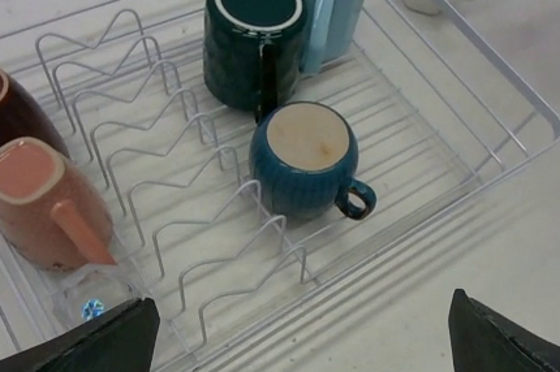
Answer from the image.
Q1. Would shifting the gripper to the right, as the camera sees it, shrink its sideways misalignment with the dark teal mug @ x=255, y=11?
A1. no

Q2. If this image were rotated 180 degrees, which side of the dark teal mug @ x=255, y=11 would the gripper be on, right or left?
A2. left

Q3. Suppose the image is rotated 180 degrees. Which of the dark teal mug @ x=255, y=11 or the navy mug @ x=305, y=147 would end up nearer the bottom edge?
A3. the dark teal mug

